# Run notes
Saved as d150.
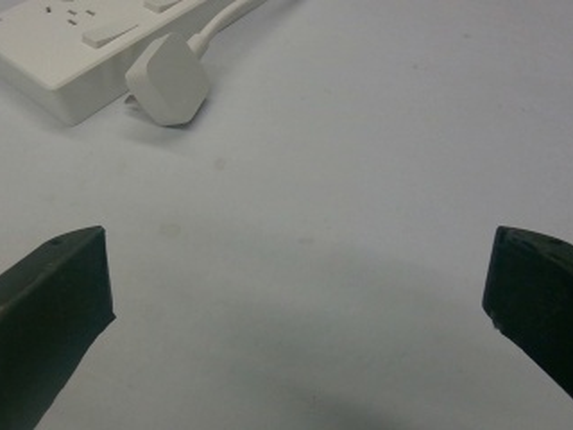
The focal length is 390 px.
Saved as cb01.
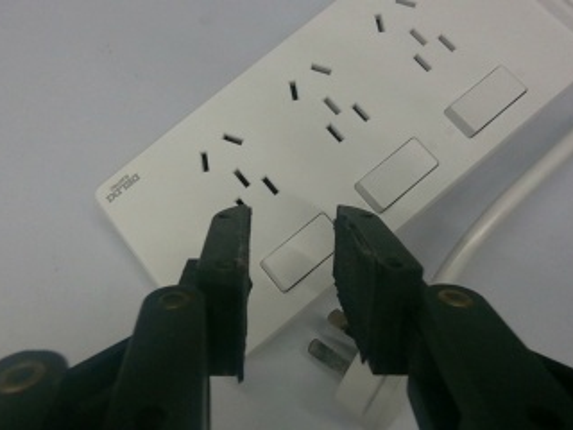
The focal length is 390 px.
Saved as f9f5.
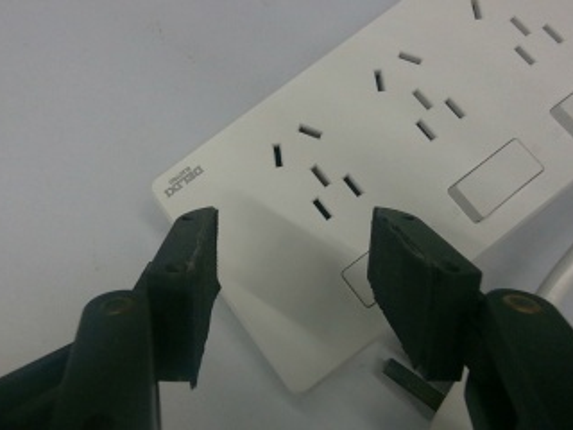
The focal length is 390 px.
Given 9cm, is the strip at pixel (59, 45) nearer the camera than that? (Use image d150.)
No.
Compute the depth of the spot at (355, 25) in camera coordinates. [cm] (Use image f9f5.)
16.8
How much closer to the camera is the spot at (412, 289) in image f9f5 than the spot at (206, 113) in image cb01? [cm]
6.6
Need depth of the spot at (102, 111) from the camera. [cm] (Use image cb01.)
17.4
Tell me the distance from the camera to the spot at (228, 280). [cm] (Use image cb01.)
7.4
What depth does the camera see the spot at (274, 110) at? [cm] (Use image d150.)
21.5
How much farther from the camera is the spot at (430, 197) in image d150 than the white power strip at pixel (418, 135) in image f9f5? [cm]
5.5
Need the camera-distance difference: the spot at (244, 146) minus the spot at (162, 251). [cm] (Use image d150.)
3.8
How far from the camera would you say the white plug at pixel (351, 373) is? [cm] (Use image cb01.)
12.7
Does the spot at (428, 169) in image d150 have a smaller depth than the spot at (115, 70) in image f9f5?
No.
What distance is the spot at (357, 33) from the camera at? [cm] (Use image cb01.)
15.2
